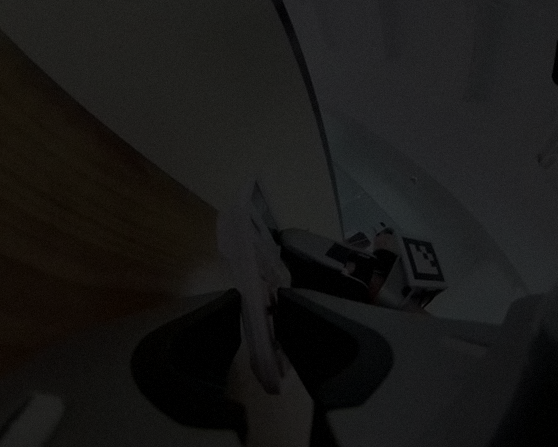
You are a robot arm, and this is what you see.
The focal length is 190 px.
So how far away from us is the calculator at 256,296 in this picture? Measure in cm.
It's about 10.6 centimeters away.
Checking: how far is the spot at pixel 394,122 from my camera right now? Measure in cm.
About 198.4 centimeters.
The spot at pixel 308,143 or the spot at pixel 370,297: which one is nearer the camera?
The spot at pixel 370,297 sits closer.
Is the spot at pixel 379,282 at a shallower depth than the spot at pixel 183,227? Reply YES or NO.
YES
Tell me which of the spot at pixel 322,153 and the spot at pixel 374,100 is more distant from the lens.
That's the spot at pixel 374,100.
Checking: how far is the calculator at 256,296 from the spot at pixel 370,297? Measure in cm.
I'd say 13.7 centimeters.
